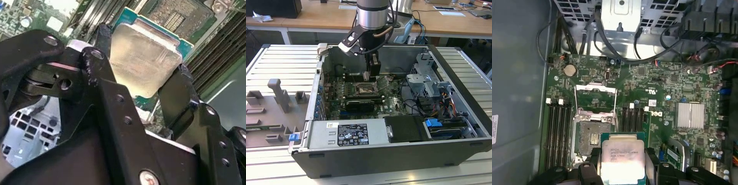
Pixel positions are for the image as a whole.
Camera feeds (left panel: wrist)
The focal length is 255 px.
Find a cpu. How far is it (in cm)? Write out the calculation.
Location: (145, 57)
Endpoints: (111, 39), (170, 75)
Span in pixels = sqrt((170 - 111)**2 + (75 - 39)**2) = 69 px
Actual span ~ 4.1 cm
Distance = focal length * actual span / span in pixels = 255 * 4.1 / 69 = 15.2 cm
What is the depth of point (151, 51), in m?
0.14
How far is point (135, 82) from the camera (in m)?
0.15
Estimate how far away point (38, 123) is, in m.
0.33
